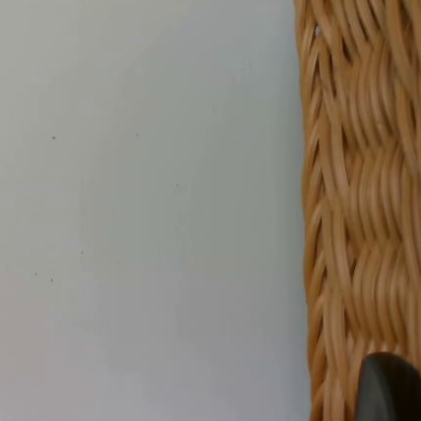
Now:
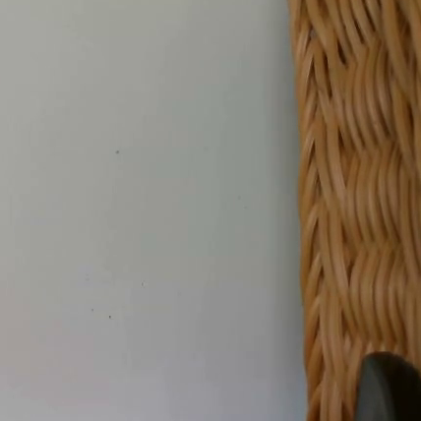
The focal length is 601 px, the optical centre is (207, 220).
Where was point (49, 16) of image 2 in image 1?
out of view
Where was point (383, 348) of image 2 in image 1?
moved
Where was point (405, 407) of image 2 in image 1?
on the gripper
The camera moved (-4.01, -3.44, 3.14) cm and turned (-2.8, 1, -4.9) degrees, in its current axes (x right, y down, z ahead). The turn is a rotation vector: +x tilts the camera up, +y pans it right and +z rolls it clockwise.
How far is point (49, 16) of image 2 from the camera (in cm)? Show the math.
Same point in image 1: out of view, so can't triangulate
Depth by eye: about 21.8 cm
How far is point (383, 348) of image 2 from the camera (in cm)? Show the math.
Same point in image 1: it moved, so can't triangulate
Depth by eye: about 13.8 cm
